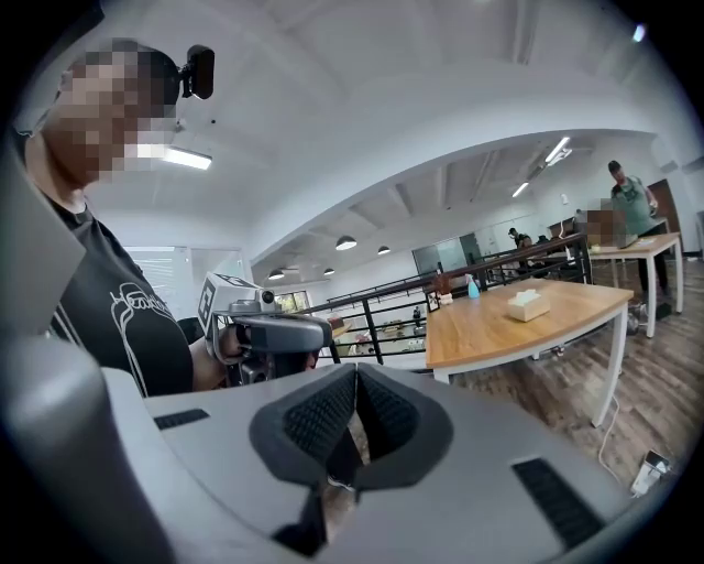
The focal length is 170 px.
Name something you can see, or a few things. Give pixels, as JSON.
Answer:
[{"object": "tissue holder", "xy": [529, 305]}]

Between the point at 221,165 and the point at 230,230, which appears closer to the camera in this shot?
the point at 221,165

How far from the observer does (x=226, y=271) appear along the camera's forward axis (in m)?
2.63

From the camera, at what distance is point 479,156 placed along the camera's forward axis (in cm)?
325.2

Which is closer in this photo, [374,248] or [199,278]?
[199,278]

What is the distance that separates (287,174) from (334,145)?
0.97m

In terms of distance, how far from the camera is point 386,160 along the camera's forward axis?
169.5 centimetres

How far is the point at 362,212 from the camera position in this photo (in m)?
5.65

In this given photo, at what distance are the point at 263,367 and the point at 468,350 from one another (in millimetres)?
651

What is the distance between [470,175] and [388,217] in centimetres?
339.1

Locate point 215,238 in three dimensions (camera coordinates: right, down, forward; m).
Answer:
(-2.507, -0.782, 2.456)

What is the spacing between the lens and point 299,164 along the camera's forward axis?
2320mm

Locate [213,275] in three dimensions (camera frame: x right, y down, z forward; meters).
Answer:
(-0.189, -0.008, 0.187)

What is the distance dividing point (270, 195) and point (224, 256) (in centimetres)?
140.3

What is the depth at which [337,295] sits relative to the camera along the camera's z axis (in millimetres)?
7939

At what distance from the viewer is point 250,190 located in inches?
111.28

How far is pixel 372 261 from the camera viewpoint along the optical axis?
7840mm

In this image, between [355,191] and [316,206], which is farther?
[316,206]
